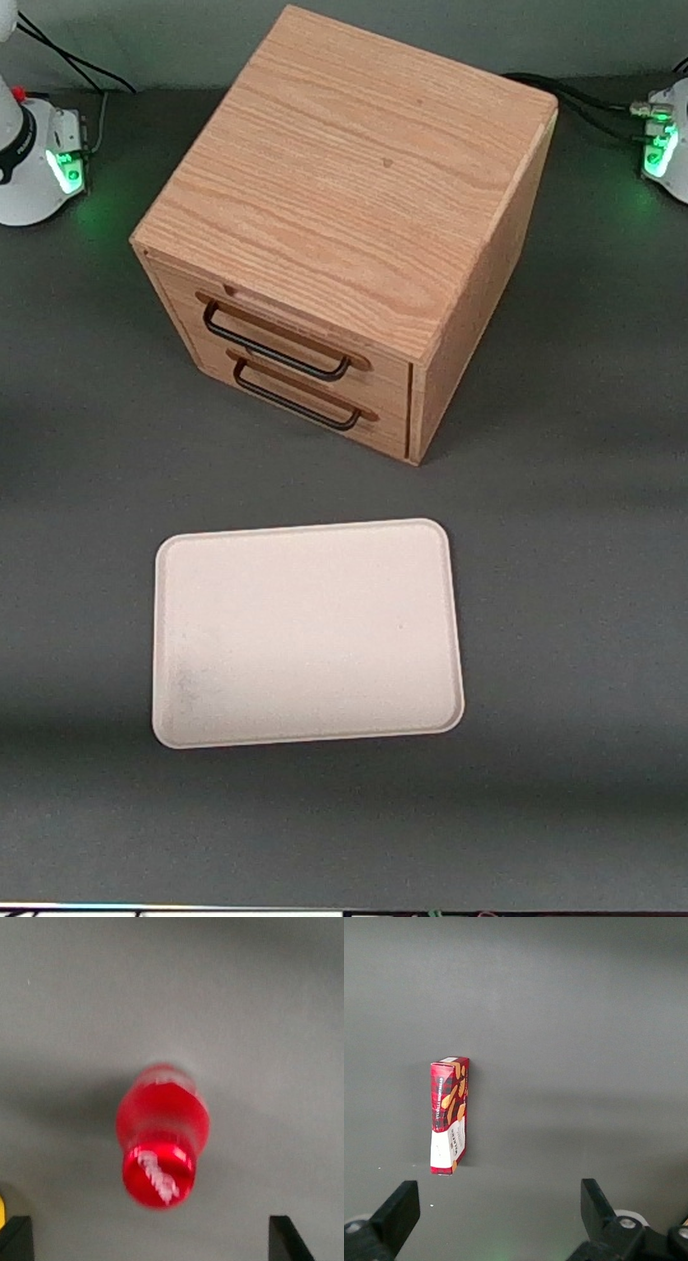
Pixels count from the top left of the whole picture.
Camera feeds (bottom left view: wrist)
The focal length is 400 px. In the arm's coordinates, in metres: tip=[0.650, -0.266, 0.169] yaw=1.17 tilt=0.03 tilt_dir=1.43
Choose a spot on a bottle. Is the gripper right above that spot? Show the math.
Bottle: pixel (161, 1137)
Spot straight below the gripper: (153, 1127)
Gap right in the image ≈ 0.007 m
Gap up in the image ≈ 0.035 m, after correcting for the viewing angle (in raw pixels, the point is below the landing spot)
Image right, in the arm's axes = (cos(yaw), sin(yaw)) = (cos(1.17), sin(1.17)) = (0.390, 0.921)
Image up, in the arm's axes = (-sin(yaw), cos(yaw)) = (-0.921, 0.390)
Move = gap right · image right + gap up · image up = 0.007 · (0.390, 0.921) + 0.035 · (-0.921, 0.390) = (-0.030, 0.020) m
Goal = tip + move = (0.650, -0.266) + (-0.030, 0.020) = (0.620, -0.246) m
Distance to move = √((-0.030)² + 0.020²) = 0.036 m
Lined up (within 0.02 m)? 0.036 ≥ 0.02, so no
